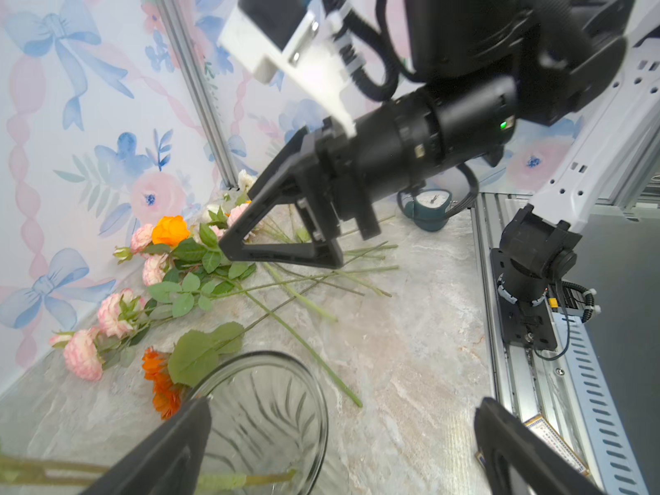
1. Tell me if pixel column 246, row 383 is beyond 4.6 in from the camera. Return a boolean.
true
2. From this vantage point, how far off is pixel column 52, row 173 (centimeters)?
Roughly 49.7 cm from the viewpoint.
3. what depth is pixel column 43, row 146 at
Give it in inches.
That's 19.0 in.
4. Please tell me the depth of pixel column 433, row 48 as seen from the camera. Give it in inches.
Maybe 5.9 in.
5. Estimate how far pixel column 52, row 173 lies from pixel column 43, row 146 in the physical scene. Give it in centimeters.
It's about 4.1 cm.
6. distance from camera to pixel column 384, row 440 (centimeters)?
Close to 33.4 cm.
